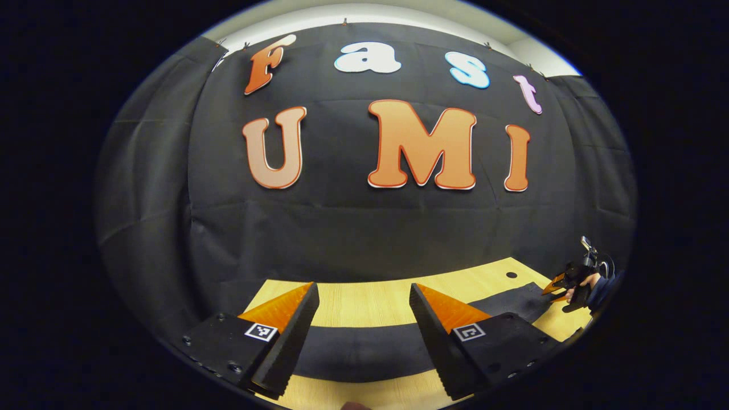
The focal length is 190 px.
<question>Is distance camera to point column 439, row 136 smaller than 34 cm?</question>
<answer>no</answer>
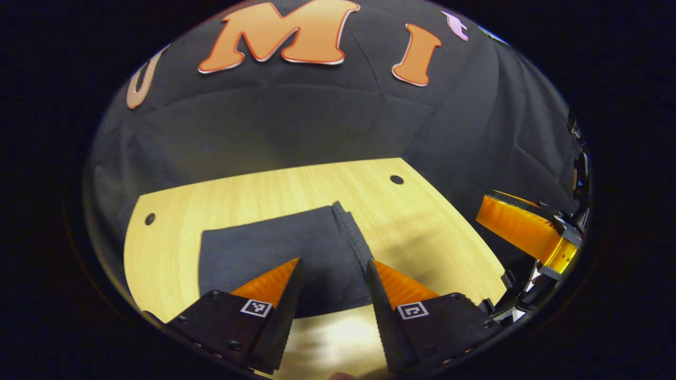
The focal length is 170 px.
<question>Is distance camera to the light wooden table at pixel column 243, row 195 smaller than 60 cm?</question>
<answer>yes</answer>
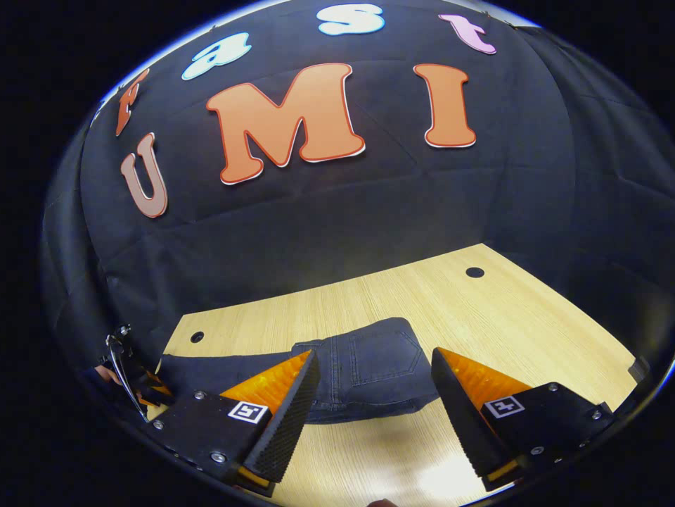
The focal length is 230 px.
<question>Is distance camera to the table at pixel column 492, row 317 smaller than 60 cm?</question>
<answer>yes</answer>
